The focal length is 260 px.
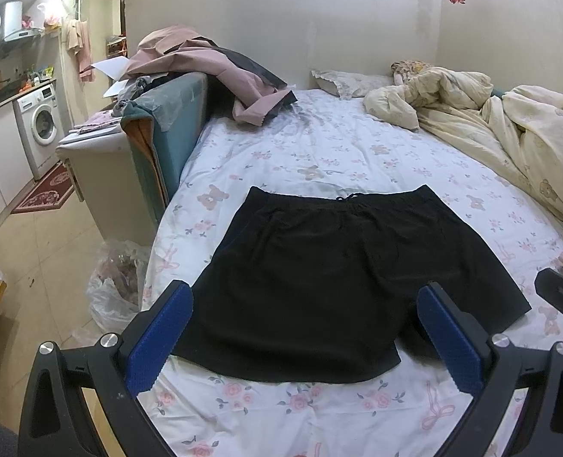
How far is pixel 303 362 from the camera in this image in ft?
0.842

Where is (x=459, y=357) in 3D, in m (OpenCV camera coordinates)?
(0.056, 0.043, 0.064)

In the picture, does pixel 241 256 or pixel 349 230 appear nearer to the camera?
pixel 241 256

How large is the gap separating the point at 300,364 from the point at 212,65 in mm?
872

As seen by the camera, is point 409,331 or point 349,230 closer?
point 409,331

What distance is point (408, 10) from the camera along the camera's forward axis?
107.0 cm

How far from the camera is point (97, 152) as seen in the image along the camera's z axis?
552mm

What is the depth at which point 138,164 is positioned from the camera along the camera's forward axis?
1.405 feet

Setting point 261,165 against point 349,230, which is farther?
point 261,165

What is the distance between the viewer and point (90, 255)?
0.955 metres

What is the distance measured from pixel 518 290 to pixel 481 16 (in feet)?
4.941

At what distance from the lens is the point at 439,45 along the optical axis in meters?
1.201

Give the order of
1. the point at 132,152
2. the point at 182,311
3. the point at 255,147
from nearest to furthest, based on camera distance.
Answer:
the point at 182,311 < the point at 132,152 < the point at 255,147

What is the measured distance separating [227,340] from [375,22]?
170.2cm

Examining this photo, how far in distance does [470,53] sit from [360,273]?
1569 mm

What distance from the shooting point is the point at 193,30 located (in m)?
0.998

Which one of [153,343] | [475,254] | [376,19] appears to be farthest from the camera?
[376,19]

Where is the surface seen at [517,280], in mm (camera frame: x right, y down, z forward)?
(397, 100, 311)

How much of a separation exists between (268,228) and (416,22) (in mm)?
1689

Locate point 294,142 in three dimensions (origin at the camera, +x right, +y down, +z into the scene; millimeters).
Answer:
(34, -240, 717)

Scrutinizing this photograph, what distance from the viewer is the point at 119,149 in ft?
1.791

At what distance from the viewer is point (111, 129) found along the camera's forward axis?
0.554 meters

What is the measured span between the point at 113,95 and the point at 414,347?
3.449 feet
